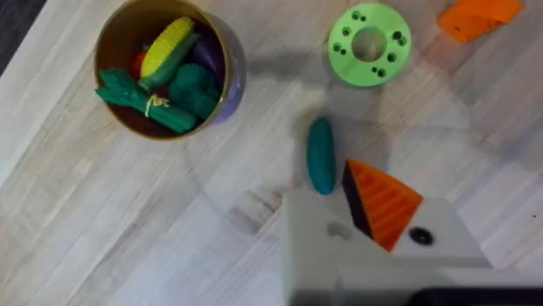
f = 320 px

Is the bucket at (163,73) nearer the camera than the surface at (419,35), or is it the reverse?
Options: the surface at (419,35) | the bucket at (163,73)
the bucket at (163,73)
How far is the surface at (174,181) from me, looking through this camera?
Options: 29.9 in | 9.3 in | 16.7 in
16.7 in
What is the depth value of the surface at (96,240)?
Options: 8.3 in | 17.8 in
17.8 in
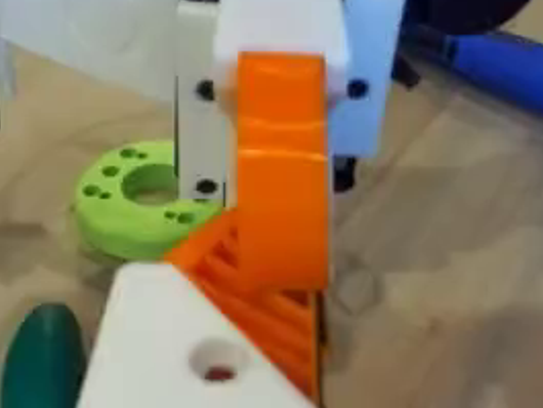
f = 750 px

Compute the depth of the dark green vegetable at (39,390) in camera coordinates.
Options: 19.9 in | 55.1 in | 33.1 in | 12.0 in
12.0 in
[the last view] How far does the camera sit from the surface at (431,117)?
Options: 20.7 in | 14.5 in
20.7 in
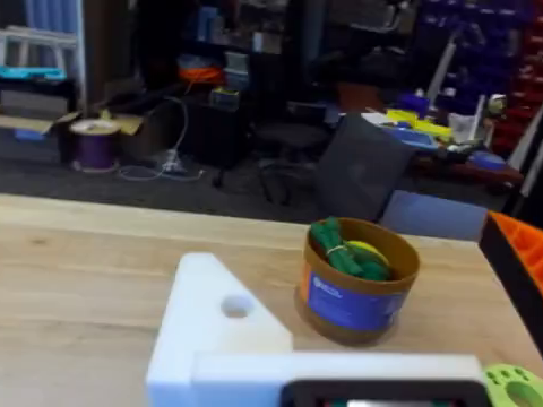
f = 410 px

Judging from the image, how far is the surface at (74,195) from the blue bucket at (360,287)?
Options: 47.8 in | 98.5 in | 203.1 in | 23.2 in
98.5 in
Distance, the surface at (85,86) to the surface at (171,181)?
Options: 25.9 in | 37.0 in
37.0 in
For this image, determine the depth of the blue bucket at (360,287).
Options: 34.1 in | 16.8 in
16.8 in
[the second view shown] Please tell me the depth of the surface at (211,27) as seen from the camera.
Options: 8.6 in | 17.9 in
8.6 in
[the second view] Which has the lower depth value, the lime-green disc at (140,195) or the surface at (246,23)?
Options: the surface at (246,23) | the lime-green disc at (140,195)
the surface at (246,23)
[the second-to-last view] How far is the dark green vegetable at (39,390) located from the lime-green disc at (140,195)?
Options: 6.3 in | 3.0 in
6.3 in
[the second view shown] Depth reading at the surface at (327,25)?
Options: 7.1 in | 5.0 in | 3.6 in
7.1 in
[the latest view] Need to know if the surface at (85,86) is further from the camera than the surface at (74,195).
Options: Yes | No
Yes
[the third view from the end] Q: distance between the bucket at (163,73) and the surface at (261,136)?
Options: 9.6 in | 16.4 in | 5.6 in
5.6 in
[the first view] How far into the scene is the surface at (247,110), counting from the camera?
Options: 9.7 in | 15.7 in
15.7 in
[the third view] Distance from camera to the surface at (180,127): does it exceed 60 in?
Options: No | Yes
Yes
